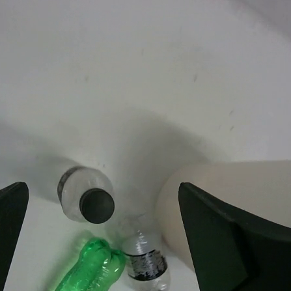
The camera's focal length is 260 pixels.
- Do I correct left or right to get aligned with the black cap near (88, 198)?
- Left, I think.
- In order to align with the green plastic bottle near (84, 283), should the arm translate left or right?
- It's left for the green plastic bottle near (84, 283).
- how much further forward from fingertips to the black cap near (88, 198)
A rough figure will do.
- Close to 38 millimeters.
